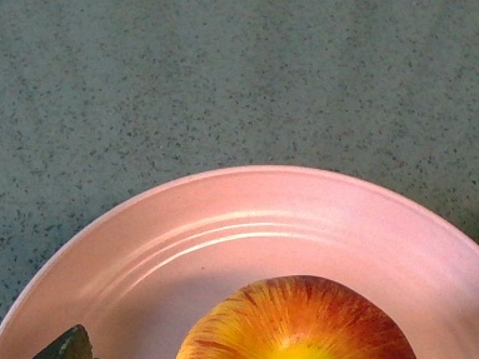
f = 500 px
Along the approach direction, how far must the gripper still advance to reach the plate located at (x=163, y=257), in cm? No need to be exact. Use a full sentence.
The remaining forward travel before the fingers are even with the plate located at (x=163, y=257) is 9cm.
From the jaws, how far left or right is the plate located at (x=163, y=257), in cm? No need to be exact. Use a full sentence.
Lining my fingers up with the plate located at (x=163, y=257) takes a sideways move of 4cm to the left.
